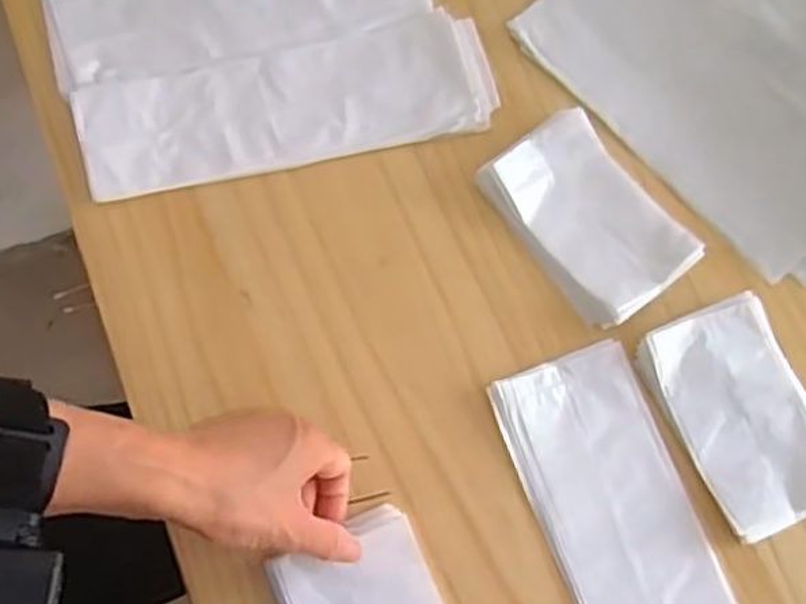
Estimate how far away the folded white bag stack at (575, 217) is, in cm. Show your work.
Edge pixels: (521, 137), (657, 295)
Actual span: about 13.1 cm
Span in pixels = sqrt((657 - 521)^2 + (295 - 137)^2) = 208 px
Focal length: about 840 px
Distance from the camera = focal length * actual span / span in pixels = 840 * 13.1 / 208 = 52.9 cm
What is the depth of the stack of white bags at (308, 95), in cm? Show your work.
Edge pixels: (81, 156), (489, 64)
Actual span: about 27.2 cm
Span in pixels = sqrt((489 - 81)^2 + (156 - 64)^2) = 418 px
Distance from the camera = focal length * actual span / span in pixels = 840 * 27.2 / 418 = 54.7 cm
